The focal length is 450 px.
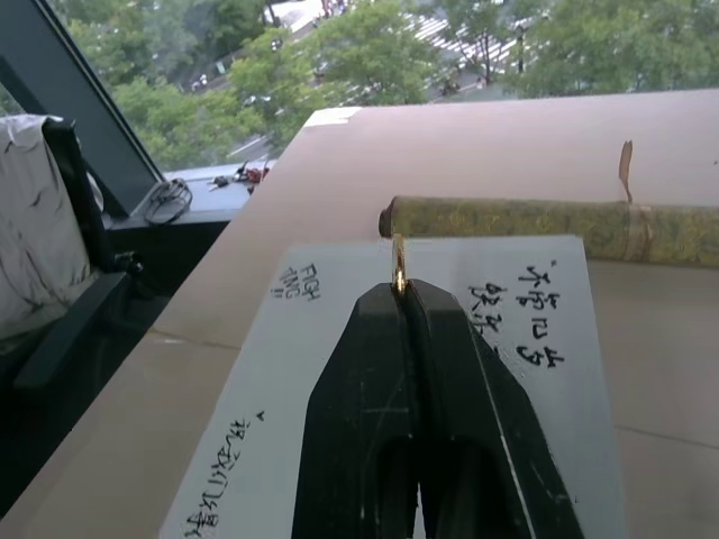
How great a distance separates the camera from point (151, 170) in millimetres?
1063

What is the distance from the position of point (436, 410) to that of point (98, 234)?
0.86 m

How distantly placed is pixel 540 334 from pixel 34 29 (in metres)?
1.20

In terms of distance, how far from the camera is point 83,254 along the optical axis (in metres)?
0.78

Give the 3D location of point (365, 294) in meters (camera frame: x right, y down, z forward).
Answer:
(0.002, 0.004, 0.090)

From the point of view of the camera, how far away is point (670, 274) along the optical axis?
0.29 metres

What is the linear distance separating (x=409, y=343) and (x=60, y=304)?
88.3 centimetres

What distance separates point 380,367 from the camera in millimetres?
66

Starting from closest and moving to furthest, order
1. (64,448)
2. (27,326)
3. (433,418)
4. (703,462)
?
1. (433,418)
2. (703,462)
3. (64,448)
4. (27,326)

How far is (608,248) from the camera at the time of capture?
0.990 ft

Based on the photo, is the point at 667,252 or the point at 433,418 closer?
the point at 433,418

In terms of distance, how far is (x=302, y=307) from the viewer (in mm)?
153

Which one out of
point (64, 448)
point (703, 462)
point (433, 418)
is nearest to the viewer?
point (433, 418)

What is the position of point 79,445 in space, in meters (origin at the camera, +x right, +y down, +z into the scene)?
(-0.201, 0.125, 0.319)

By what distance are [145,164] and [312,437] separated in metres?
1.15

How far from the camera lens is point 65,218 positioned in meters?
0.76

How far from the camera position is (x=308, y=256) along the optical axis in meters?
0.17

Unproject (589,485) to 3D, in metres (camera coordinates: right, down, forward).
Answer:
(0.048, 0.044, 0.090)

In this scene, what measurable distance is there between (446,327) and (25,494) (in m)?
0.36

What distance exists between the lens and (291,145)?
2.091 ft

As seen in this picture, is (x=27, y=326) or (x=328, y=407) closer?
(x=328, y=407)

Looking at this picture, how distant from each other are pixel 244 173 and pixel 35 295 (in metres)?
0.45
